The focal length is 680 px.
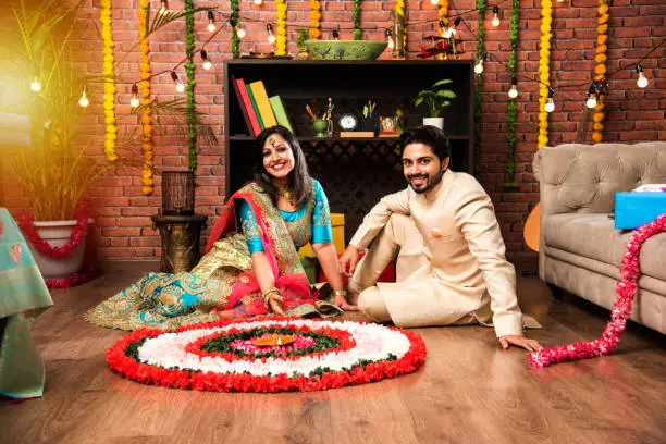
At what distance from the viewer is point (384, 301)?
9.45ft

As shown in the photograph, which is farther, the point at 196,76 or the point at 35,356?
the point at 196,76

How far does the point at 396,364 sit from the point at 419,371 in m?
0.10

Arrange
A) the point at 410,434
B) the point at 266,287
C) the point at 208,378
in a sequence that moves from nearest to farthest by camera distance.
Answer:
the point at 410,434 < the point at 208,378 < the point at 266,287

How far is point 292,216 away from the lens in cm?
335

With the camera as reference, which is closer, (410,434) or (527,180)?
(410,434)

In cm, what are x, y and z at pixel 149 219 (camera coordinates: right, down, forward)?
(-129, -2, 480)

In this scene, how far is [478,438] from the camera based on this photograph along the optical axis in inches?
65.4

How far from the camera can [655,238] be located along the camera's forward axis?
2588mm

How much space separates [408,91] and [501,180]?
911 mm

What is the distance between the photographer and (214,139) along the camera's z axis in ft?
15.5

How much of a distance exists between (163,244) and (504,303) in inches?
100

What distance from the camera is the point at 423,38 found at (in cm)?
445

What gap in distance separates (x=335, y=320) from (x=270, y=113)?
69.0 inches

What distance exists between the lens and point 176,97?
4711 mm

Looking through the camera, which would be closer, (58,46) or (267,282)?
(267,282)

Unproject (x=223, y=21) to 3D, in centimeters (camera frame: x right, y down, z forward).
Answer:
(-75, -138, 467)

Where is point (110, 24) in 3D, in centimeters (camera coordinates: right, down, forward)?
(-151, -134, 463)

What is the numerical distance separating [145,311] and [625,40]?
3726 millimetres

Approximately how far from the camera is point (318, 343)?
2.42m

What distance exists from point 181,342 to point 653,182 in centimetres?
271

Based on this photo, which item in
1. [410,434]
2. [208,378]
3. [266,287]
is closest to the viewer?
[410,434]

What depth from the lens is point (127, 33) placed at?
15.3 ft
